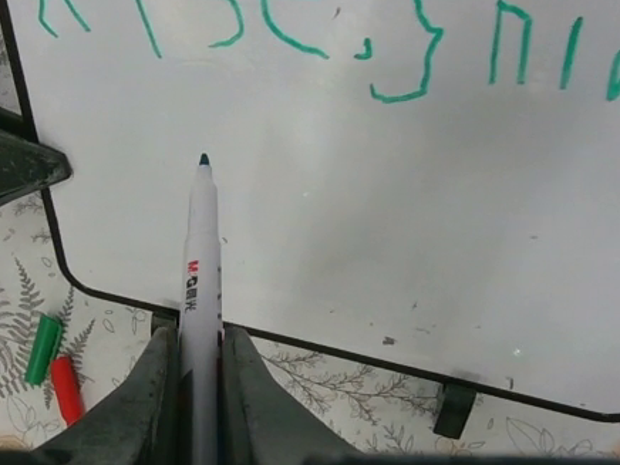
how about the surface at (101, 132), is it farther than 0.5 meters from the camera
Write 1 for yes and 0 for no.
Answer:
0
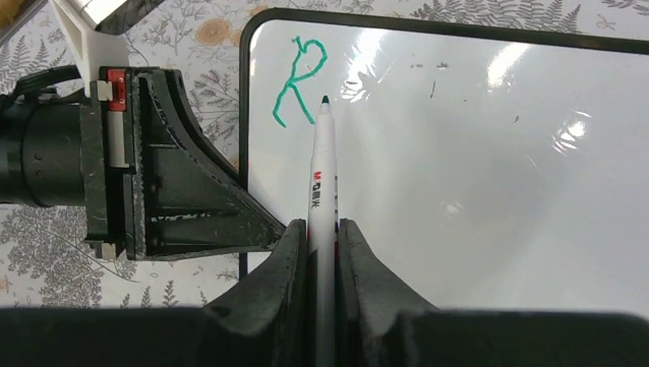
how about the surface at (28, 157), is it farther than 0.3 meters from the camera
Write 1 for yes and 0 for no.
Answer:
0
